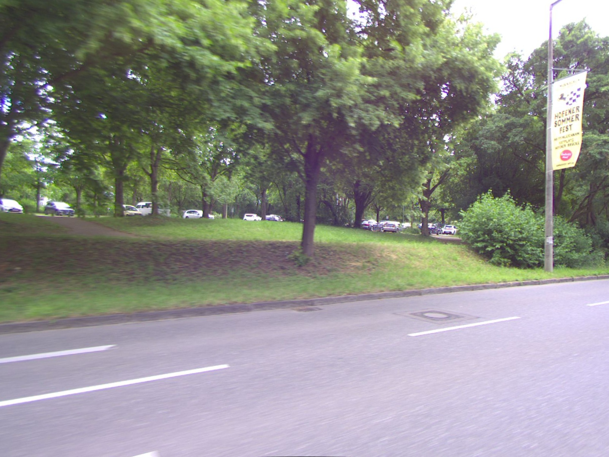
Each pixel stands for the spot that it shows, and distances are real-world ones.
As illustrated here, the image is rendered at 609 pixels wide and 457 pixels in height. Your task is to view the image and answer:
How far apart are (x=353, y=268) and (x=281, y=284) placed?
3.75 m

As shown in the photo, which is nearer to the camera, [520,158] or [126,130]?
[126,130]

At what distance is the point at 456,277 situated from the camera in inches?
465

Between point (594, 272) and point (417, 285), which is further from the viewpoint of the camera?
point (594, 272)

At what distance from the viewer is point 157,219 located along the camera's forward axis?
2122 cm

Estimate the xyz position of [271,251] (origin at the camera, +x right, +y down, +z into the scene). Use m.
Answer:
(-1.14, 0.80, 13.17)

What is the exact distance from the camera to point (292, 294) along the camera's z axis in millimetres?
8632

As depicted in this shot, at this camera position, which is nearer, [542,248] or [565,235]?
[542,248]

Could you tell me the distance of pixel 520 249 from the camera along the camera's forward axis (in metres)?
17.0

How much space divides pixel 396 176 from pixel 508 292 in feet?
16.7

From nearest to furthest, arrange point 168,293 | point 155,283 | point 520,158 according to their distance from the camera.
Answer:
point 168,293 < point 155,283 < point 520,158

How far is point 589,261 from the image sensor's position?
20.5 meters

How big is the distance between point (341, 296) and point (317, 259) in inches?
143

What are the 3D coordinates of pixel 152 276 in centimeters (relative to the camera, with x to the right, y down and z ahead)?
(-392, 120, 967)

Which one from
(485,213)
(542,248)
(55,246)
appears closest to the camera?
(55,246)

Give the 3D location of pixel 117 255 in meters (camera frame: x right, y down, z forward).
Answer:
(-5.29, 0.73, 10.67)

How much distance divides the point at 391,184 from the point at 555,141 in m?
6.99

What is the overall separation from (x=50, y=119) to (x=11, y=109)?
3835 mm

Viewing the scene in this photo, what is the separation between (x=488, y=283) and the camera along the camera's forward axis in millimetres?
12172

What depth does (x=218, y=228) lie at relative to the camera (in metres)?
20.1

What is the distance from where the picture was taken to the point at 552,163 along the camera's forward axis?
15.5 m

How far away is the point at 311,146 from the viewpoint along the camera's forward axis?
12880 mm

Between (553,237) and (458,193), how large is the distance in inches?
504
